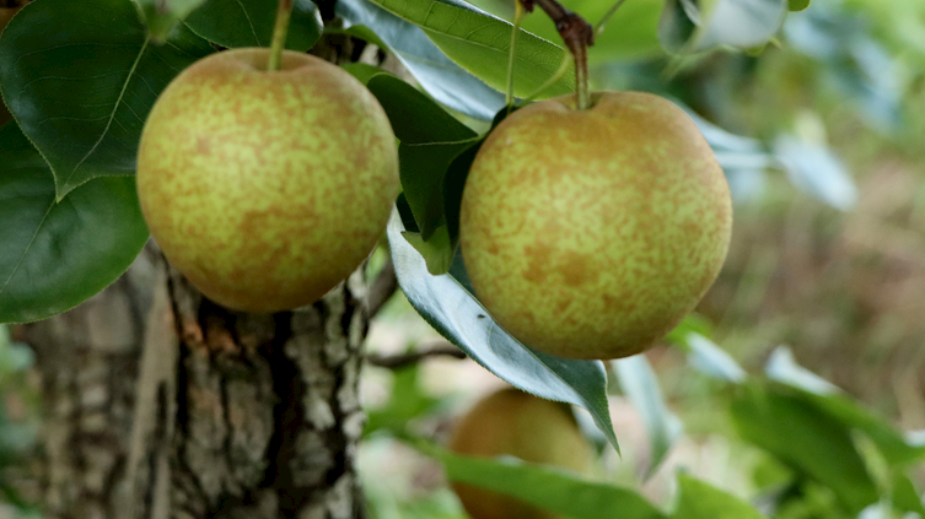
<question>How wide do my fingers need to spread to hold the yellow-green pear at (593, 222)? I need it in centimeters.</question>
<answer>7.9 cm</answer>
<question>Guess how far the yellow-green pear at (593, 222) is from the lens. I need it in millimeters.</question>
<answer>390 mm</answer>
